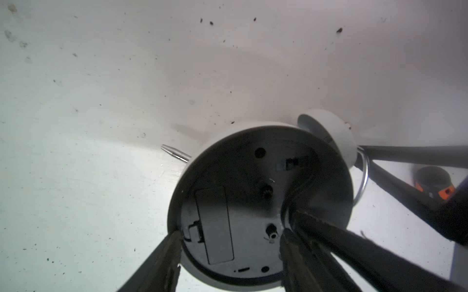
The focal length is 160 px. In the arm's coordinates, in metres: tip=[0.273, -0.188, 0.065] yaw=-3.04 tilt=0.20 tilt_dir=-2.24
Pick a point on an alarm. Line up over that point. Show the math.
Alarm: at (253, 157)
Going straight down, the gripper lands at: (230, 229)
Offset right in the picture ≈ 0.013 m
Offset up in the picture ≈ 0.043 m
Picture right, in the arm's axes = (cos(yaw), sin(yaw)) = (cos(-3.04), sin(-3.04)) = (-0.995, -0.101)
Picture up, in the arm's axes = (-sin(yaw), cos(yaw)) = (0.101, -0.995)
Move = offset right × picture right + offset up × picture up = 0.013 × (-0.995, -0.101) + 0.043 × (0.101, -0.995) = (-0.009, -0.044) m
Goal = tip + move = (0.273, -0.188) + (-0.009, -0.044) = (0.264, -0.232) m
Distance to move = √((-0.009)² + (-0.044)²) = 0.045 m
Lined up before the move (within 0.02 m)? 0.045 ≥ 0.02, so no
